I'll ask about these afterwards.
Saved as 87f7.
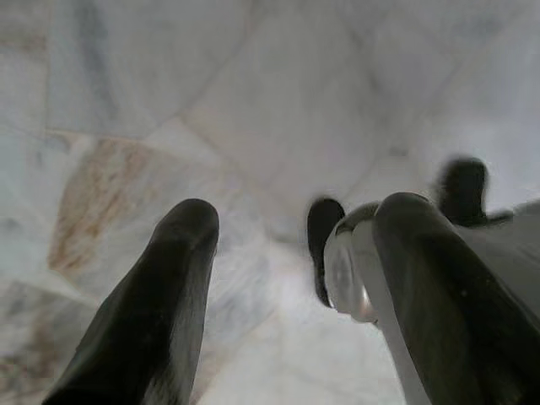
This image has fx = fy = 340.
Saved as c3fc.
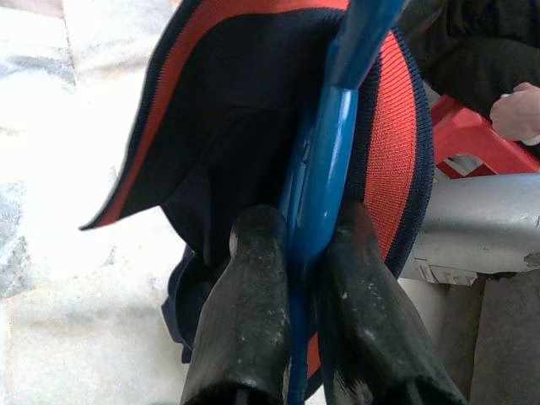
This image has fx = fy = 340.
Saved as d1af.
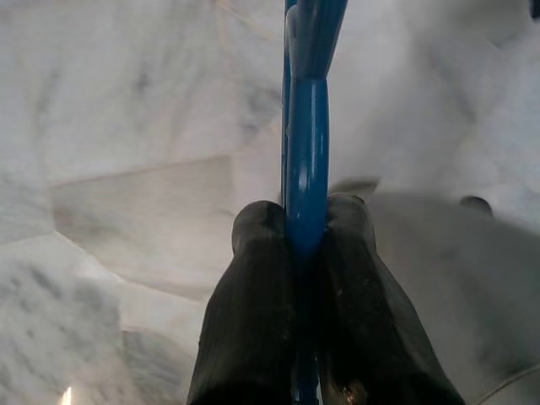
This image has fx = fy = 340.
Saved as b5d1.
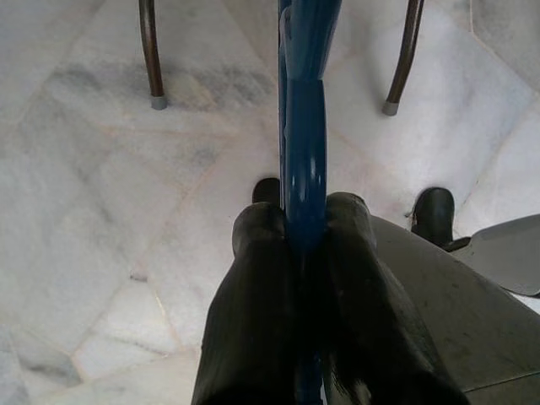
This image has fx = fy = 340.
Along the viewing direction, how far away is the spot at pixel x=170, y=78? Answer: approximately 0.57 metres
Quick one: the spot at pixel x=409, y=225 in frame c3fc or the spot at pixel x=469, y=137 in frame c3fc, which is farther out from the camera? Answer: the spot at pixel x=469, y=137 in frame c3fc
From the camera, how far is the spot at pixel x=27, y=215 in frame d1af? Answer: approximately 0.62 metres
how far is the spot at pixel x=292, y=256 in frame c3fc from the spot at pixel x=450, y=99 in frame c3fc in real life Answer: approximately 0.82 metres
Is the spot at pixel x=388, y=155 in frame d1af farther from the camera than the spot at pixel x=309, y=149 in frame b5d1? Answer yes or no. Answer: yes
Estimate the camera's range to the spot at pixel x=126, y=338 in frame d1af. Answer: approximately 0.63 metres
